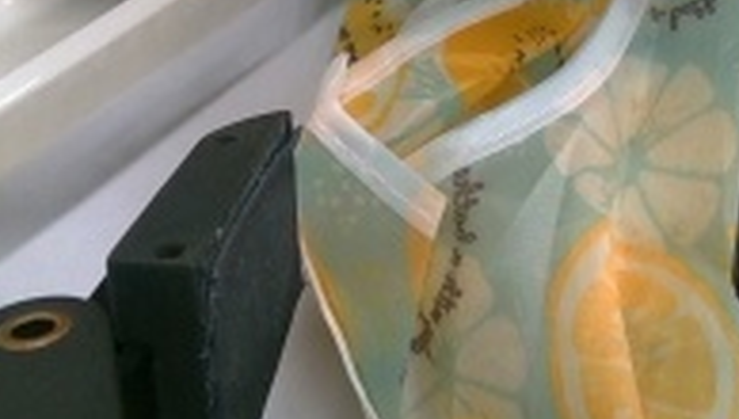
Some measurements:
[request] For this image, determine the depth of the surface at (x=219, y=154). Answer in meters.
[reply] 0.093 m.
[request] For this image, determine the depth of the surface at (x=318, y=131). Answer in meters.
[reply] 0.147 m.
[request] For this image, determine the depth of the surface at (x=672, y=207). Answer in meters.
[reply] 0.140 m.
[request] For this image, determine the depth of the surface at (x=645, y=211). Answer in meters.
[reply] 0.143 m.
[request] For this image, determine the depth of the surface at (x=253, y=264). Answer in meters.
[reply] 0.084 m.
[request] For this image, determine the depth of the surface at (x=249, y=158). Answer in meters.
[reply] 0.091 m.
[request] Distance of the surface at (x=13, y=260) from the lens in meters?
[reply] 0.159 m.
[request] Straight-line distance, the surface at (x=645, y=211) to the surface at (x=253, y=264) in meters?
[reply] 0.084 m.
